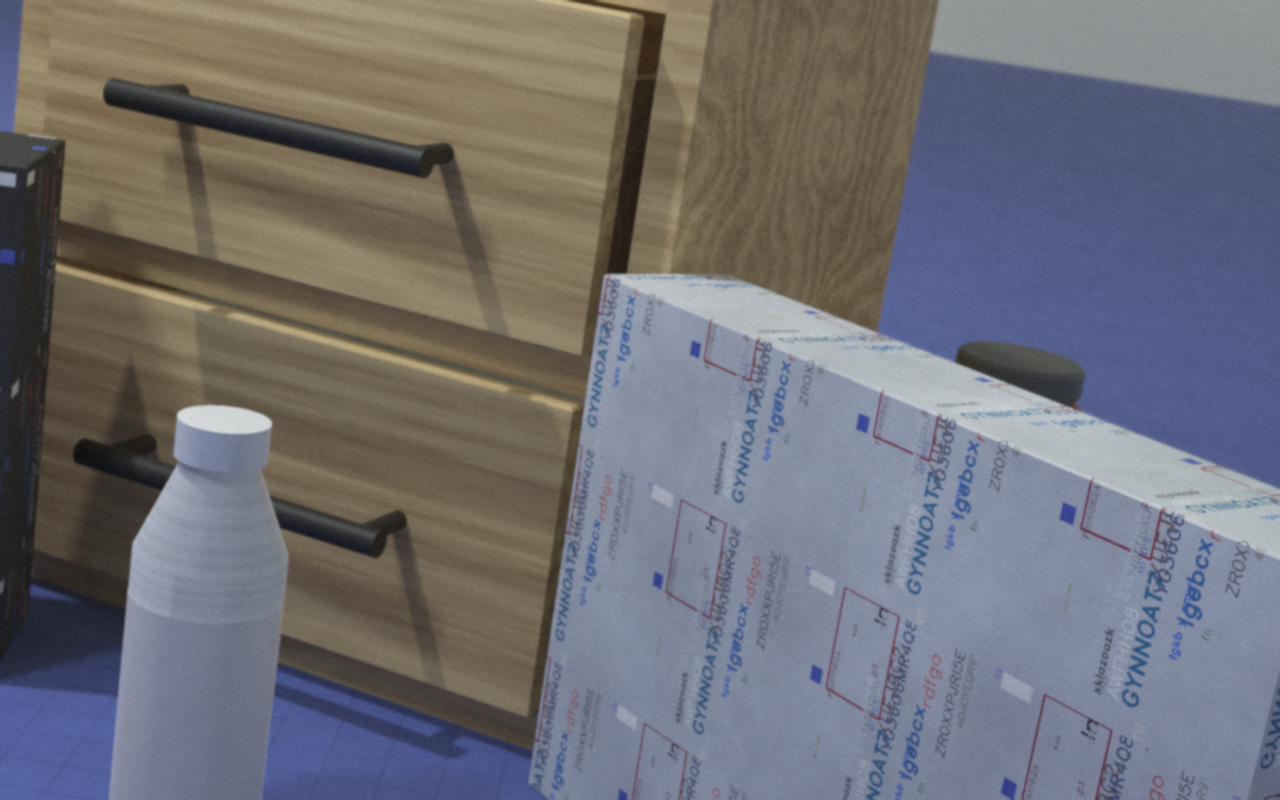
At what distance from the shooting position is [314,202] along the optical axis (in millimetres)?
784

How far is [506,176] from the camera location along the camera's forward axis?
0.747m

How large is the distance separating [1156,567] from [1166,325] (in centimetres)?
143.3

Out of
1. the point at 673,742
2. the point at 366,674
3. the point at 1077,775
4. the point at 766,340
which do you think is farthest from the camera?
the point at 366,674

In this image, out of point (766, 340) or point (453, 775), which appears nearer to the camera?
point (766, 340)

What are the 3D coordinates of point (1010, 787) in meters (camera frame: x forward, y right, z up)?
(0.575, 0.105, -0.110)

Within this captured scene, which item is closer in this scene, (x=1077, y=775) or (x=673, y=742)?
(x=1077, y=775)

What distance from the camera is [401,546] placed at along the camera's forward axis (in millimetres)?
794

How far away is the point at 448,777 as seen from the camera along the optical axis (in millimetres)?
765

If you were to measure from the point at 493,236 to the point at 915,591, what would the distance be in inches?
9.26

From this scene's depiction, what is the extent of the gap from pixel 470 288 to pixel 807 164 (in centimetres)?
16.8

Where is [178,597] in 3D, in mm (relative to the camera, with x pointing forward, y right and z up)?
(642, -146, -63)

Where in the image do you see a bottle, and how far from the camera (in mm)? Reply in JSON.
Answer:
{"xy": [203, 620], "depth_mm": 644}

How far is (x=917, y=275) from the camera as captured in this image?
1.972 meters

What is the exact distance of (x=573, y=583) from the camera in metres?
0.740

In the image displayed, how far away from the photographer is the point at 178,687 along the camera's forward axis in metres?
0.649

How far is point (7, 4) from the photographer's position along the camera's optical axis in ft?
10.009

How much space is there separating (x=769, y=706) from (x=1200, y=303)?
1517mm
